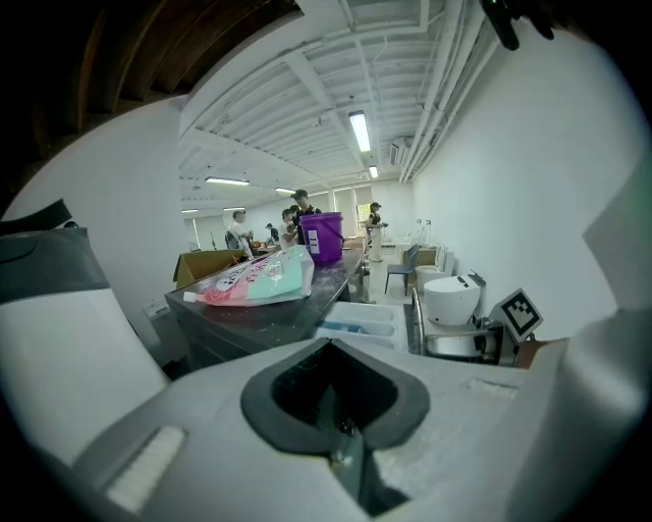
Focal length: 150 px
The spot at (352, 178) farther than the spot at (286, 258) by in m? about 4.3 m
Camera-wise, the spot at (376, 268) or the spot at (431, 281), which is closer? the spot at (431, 281)
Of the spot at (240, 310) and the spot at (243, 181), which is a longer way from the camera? the spot at (243, 181)
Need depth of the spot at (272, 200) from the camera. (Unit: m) about 4.5 m
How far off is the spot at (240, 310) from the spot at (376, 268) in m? about 3.6 m
